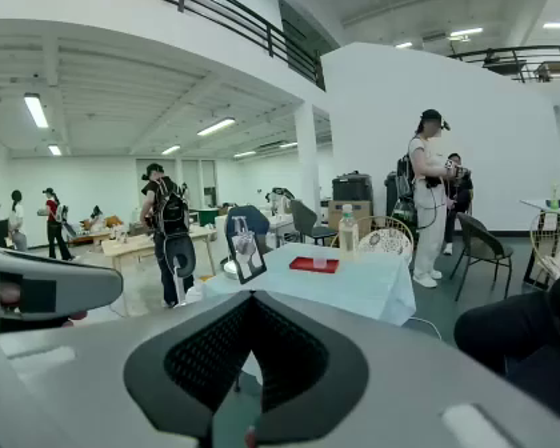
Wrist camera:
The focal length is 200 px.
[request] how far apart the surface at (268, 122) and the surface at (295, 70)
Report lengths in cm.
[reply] approx. 121.3 cm
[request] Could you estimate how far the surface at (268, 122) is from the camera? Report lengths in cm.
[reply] approx. 394.9 cm
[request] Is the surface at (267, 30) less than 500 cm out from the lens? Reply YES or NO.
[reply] YES
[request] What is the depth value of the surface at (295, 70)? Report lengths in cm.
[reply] approx. 307.9 cm
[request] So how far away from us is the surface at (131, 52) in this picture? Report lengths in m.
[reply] approx. 1.338 m
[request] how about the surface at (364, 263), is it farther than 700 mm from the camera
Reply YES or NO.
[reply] YES
